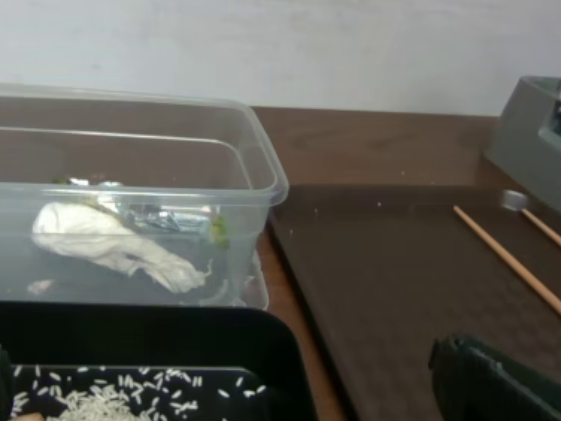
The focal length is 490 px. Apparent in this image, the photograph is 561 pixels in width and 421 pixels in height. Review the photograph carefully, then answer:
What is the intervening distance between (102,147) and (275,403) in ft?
0.71

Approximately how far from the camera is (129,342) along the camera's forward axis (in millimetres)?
266

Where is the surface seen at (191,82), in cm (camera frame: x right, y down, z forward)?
(-11.1, -15.8, 58.7)

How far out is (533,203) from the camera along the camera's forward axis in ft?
1.75

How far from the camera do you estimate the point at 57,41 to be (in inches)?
20.00

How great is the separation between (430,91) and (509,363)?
2.224 feet

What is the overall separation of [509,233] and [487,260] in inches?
2.34

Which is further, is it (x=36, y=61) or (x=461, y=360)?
(x=36, y=61)

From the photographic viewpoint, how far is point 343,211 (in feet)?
1.51

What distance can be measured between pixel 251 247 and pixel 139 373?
9.9 cm

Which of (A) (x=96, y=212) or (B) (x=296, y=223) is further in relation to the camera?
(B) (x=296, y=223)

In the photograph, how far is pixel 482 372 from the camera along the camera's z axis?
0.269 feet

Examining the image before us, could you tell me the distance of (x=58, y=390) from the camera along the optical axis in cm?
24.9

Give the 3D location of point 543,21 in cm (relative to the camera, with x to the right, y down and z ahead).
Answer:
(35.9, -26.1, 70.3)

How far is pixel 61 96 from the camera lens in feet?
1.08

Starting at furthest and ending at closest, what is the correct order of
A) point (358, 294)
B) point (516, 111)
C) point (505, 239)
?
1. point (516, 111)
2. point (505, 239)
3. point (358, 294)

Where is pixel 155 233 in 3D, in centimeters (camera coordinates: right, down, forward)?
(-7.1, 1.3, 26.7)

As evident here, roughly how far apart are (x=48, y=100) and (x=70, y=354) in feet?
0.59

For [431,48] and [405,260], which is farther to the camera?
[431,48]

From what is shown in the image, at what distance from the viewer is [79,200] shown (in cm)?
23.9

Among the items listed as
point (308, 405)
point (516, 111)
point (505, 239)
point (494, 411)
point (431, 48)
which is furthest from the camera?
point (431, 48)

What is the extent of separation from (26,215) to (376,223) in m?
0.31

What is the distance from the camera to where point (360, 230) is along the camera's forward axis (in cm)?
43.8
